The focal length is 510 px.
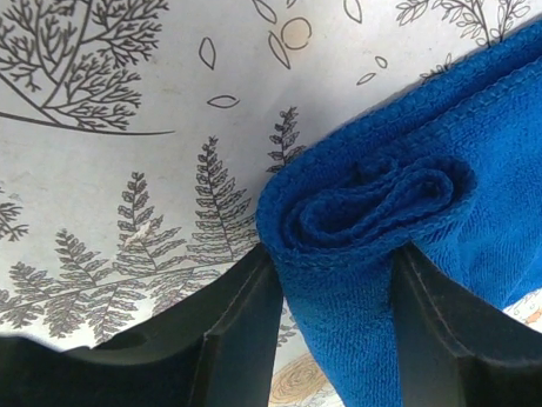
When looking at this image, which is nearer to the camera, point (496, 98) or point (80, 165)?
point (80, 165)

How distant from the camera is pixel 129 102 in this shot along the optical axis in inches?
4.07

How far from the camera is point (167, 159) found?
0.381 feet

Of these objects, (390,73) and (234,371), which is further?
(390,73)

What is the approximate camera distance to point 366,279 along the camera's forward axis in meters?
0.139

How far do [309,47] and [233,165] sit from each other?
0.034 m

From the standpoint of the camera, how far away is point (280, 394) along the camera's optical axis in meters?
0.223

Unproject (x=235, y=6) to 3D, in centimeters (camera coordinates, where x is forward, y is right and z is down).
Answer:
(9.8, -0.7, -3.8)

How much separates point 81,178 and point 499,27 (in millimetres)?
110

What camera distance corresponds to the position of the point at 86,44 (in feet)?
0.304

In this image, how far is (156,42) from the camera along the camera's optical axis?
97mm

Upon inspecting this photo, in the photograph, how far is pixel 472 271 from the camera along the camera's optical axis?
7.06 inches

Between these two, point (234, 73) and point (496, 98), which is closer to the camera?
point (234, 73)

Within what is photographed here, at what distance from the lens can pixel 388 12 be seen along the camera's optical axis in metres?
0.111

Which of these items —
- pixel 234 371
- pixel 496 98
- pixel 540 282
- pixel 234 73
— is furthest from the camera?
pixel 540 282

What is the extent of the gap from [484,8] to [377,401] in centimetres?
12.8

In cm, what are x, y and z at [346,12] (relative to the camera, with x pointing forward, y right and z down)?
(10.8, 1.7, -4.2)

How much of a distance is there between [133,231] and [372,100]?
0.220 feet

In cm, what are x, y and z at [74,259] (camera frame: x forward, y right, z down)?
(12.5, -4.5, 1.3)

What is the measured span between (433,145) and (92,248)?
0.293 ft

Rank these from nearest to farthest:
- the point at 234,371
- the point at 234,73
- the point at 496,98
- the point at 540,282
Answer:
the point at 234,371 → the point at 234,73 → the point at 496,98 → the point at 540,282

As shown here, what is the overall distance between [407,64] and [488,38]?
27 millimetres

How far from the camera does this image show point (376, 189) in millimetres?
131
